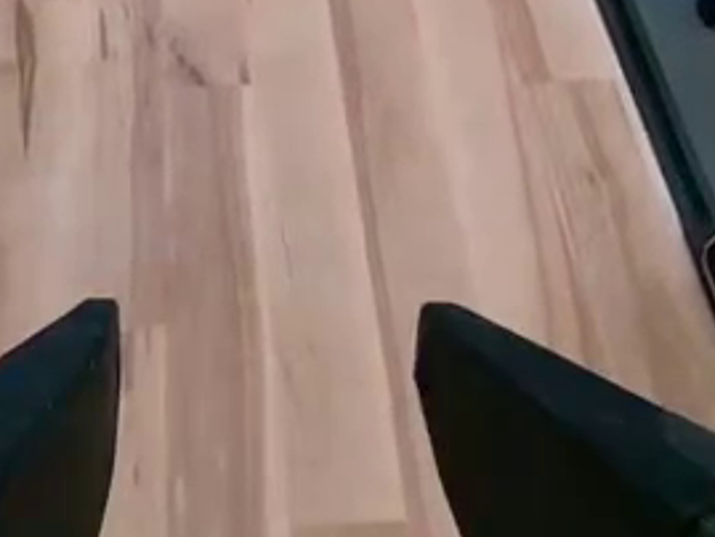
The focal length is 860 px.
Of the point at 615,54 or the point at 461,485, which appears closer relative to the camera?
the point at 461,485

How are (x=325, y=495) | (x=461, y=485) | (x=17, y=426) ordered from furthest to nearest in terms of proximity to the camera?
(x=325, y=495) → (x=461, y=485) → (x=17, y=426)

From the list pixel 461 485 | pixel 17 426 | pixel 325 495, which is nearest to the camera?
pixel 17 426

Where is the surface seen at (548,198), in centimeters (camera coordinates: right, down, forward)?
(8.3, -3.3, 40.8)

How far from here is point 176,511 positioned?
317 millimetres

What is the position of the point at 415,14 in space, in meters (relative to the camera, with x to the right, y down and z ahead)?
(0.029, -0.133, 0.454)

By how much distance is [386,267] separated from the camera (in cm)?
37.9

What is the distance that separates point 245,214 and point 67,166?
8.6 cm

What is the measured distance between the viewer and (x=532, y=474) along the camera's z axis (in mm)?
84

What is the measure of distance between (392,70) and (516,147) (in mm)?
71

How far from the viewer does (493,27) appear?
0.456 m

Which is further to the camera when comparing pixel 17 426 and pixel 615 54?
pixel 615 54

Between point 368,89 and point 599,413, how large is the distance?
36.0cm

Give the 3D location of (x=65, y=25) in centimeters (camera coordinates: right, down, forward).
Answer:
(-15.0, -12.5, 41.7)

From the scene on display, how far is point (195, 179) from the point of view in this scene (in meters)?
0.385

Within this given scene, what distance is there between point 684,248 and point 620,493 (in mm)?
356

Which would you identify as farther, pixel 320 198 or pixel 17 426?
pixel 320 198

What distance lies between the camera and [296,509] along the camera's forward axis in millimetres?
324

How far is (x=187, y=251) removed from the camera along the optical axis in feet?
1.206

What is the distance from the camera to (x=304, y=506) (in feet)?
1.066

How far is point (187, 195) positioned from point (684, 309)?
21.6cm

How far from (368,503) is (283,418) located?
4.4 cm

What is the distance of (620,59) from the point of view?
456 mm
